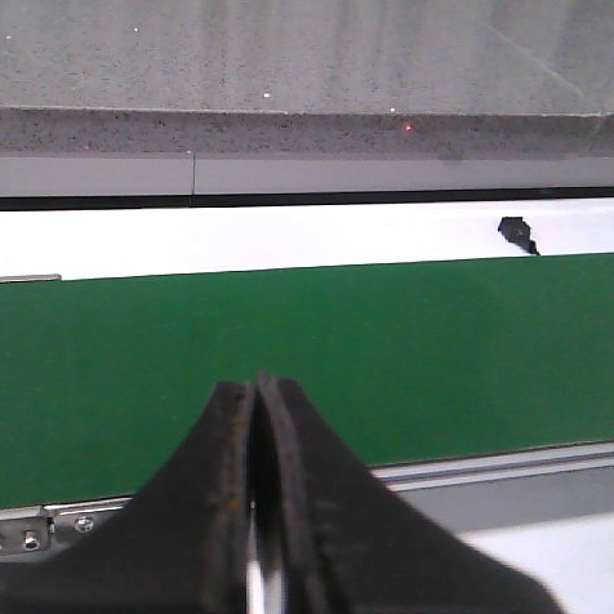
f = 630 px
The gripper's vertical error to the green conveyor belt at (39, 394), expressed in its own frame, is 9.5 cm down.
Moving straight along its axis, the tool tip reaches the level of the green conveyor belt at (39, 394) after 18.4 cm.
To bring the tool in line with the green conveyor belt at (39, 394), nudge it left.
